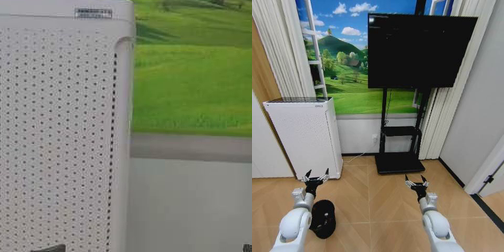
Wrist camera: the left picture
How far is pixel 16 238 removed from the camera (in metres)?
0.772

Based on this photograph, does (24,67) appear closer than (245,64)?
Yes

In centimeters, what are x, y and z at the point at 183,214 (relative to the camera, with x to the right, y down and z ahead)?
(19.9, 30.5, 127.8)

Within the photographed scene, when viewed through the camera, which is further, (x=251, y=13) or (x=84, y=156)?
(x=251, y=13)

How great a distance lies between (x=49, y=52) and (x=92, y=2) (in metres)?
0.124

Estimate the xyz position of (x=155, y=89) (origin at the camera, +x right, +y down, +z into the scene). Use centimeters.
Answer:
(9.9, -11.7, 126.5)

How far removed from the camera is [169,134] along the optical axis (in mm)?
1269

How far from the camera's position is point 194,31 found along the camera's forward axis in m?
1.248

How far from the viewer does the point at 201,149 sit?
1.263 metres

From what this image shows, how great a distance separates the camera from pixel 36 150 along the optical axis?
29.98 inches

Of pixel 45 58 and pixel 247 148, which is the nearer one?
pixel 45 58

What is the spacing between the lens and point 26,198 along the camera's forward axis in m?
0.767

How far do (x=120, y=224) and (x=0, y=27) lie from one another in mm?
452

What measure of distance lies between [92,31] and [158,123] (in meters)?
0.579

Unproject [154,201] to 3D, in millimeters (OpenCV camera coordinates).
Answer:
(96, 259, 1283)

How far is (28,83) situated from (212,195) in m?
0.772

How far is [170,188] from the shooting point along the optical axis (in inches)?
50.28

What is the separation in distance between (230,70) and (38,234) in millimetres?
810

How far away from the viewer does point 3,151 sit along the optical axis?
0.766m

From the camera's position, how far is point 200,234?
4.189ft

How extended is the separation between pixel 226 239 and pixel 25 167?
807mm
